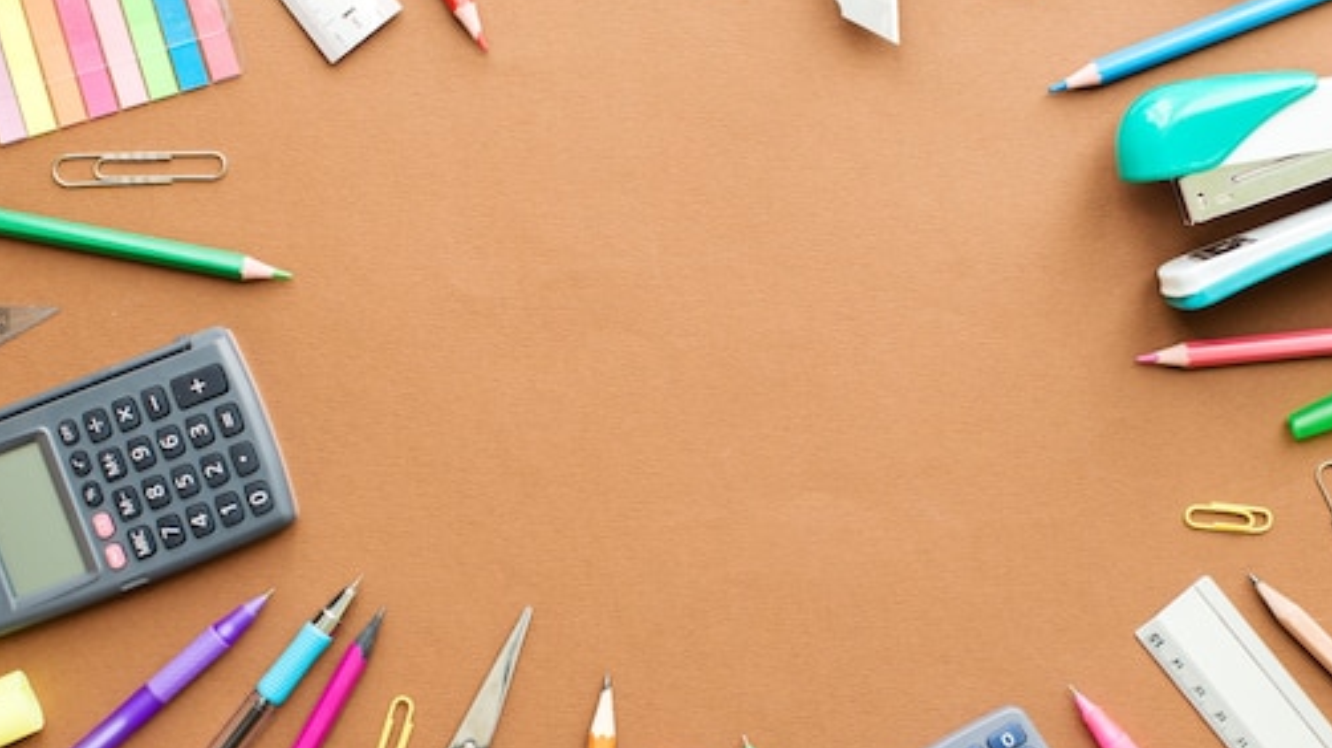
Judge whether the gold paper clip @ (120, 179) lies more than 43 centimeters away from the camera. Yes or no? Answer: yes
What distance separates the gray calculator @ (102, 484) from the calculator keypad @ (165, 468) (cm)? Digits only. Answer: 1.7
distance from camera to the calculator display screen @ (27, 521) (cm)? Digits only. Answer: 62.3
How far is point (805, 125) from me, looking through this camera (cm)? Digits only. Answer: 64.1
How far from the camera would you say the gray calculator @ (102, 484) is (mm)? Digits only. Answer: 622
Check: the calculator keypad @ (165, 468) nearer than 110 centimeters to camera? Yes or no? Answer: yes
